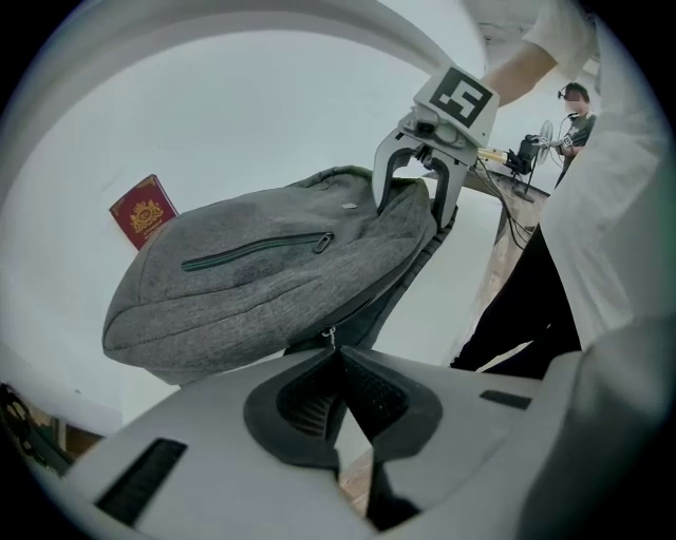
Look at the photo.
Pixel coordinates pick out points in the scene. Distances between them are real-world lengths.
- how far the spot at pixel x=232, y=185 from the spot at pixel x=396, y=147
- 49.0 centimeters
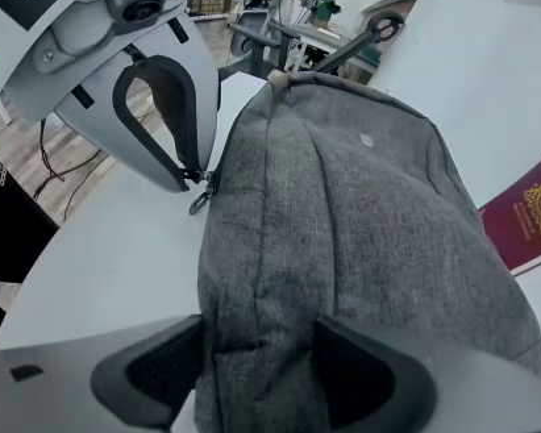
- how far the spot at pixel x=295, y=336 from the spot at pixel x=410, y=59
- 93.6 centimeters
